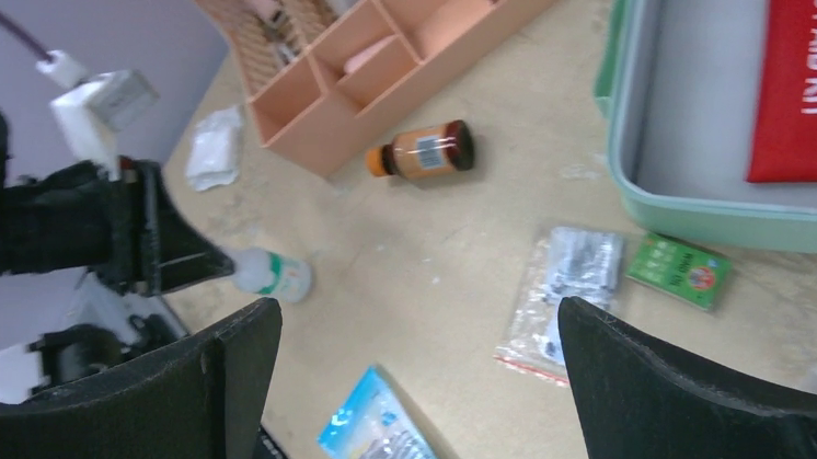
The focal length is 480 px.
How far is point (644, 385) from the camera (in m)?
0.093
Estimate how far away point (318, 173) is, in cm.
51.1
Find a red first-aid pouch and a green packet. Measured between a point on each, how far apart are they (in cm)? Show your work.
Red first-aid pouch: pixel (816, 134), depth ≈ 28.9 cm
Green packet: pixel (675, 266), depth ≈ 32.2 cm
Offset in the image plane ≈ 10.8 cm
Depth offset = 32.2 - 28.9 = 3.3 cm
Total distance = sqrt(offset in the image plane^2 + depth offset^2) = sqrt(10.8^2 + 3.3^2) = 11.3 cm
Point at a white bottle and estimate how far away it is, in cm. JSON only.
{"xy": [274, 276], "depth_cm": 46.2}
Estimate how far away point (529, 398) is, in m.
0.370
